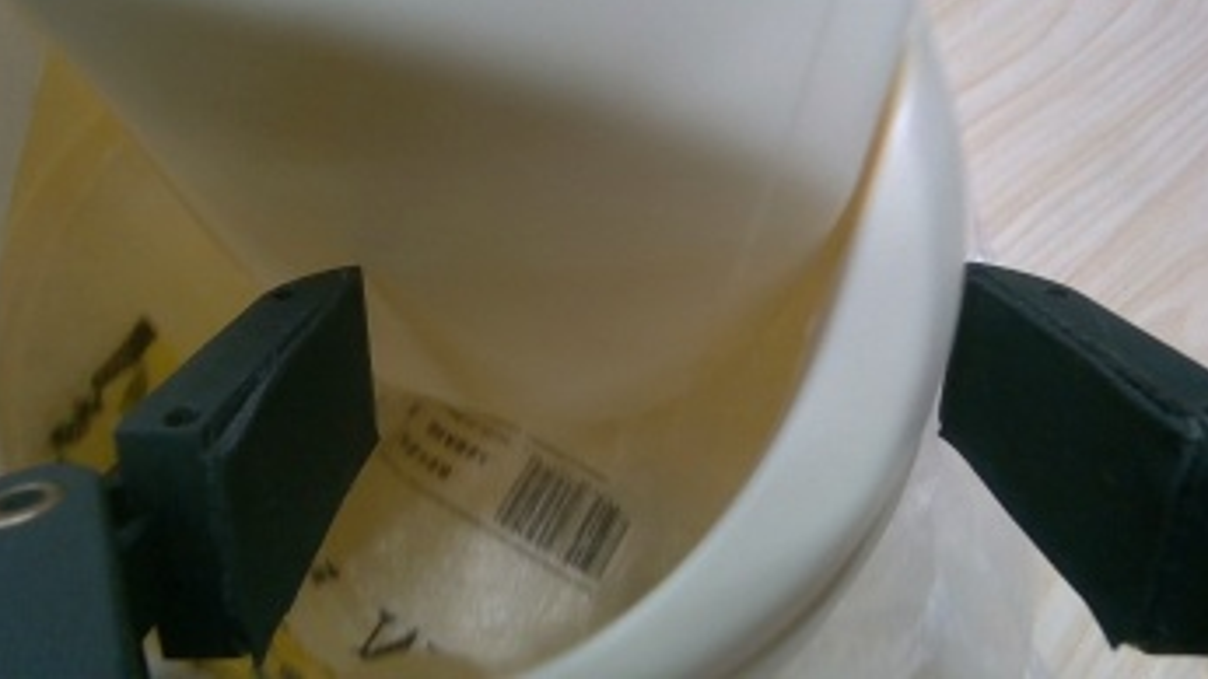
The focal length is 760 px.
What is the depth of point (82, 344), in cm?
11.2
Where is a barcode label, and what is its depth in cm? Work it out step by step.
Position in the image: (561, 512)
Endpoints: (512, 484), (617, 547)
Size in pixels = √((617 - 512)² + (547 - 484)²) = 122 px
True size ≈ 3.4 cm
Distance = focal length · true size / size in pixels = 760 · 3.4 / 122 = 21.2 cm
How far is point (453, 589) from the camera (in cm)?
20.3
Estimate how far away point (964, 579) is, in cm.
21.1
